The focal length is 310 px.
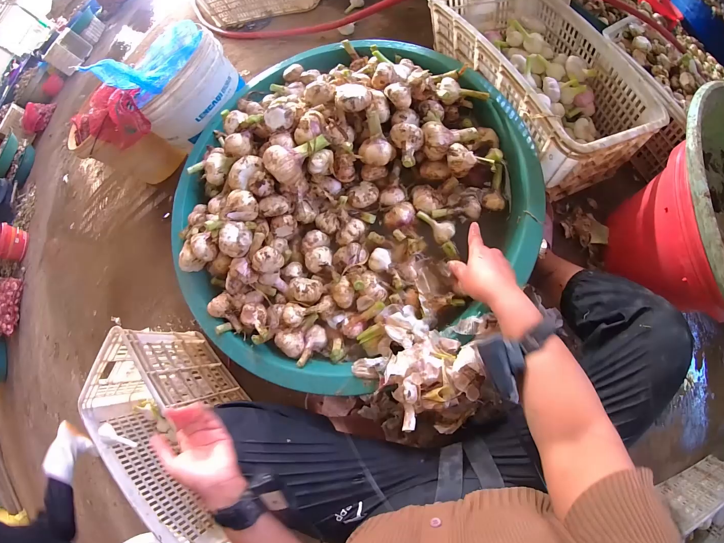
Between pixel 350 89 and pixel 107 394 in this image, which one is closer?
pixel 350 89

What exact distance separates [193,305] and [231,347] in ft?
0.408

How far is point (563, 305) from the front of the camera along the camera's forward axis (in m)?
0.463

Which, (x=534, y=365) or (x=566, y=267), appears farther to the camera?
(x=566, y=267)

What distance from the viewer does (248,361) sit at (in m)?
0.506

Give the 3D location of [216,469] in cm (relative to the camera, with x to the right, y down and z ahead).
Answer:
(-15.5, 21.6, 26.2)

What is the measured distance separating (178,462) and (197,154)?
636mm

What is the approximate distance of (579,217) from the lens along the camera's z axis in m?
0.636

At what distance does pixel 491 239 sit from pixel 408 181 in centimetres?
18.9

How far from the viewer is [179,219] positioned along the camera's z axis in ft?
1.994

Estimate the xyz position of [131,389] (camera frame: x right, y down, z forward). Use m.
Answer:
(-0.672, 0.344, 0.683)

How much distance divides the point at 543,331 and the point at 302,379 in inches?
14.49

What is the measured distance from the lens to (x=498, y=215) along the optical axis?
529 millimetres

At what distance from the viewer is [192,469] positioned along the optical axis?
9.97 inches

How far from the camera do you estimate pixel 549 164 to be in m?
0.497

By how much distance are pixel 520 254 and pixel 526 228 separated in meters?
0.046

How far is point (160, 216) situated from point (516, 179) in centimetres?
111.7

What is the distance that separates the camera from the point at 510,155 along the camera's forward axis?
514 mm

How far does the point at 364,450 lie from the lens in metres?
0.405

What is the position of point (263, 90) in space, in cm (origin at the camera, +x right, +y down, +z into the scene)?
(-23.9, -46.5, 67.0)

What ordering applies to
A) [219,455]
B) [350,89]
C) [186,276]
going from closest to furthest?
[219,455] → [350,89] → [186,276]

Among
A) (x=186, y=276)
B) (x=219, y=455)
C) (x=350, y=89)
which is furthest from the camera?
(x=186, y=276)

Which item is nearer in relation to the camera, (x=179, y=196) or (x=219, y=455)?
(x=219, y=455)
